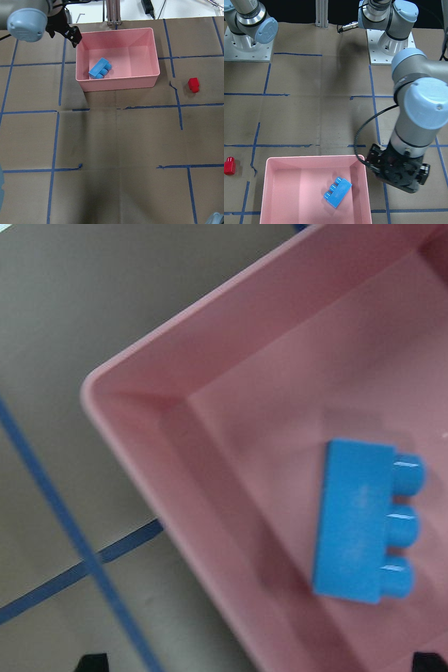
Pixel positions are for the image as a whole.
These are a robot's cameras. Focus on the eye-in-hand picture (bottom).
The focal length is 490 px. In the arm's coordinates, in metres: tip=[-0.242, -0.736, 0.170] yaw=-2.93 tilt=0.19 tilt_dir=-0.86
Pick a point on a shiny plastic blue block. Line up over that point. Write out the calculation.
Shiny plastic blue block: pixel (355, 533)
Where the gripper would land: (269, 580)
Offset right in the image ≈ 0.052 m
Offset up in the image ≈ 0.032 m
Image right, in the arm's axes = (cos(yaw), sin(yaw)) = (cos(-2.93), sin(-2.93)) = (-0.978, -0.210)
Image up, in the arm's axes = (-sin(yaw), cos(yaw)) = (0.210, -0.978)
Move = offset right * image right + offset up * image up = 0.052 * (-0.978, -0.210) + 0.032 * (0.210, -0.978) = (-0.044, -0.042) m
New position = tip + move = (-0.242, -0.736) + (-0.044, -0.042) = (-0.286, -0.778) m
Distance to move = sqrt((-0.044)^2 + (-0.042)^2) = 0.061 m
Lined up to begin with (within 0.02 m)? 0.061 >= 0.02, so no
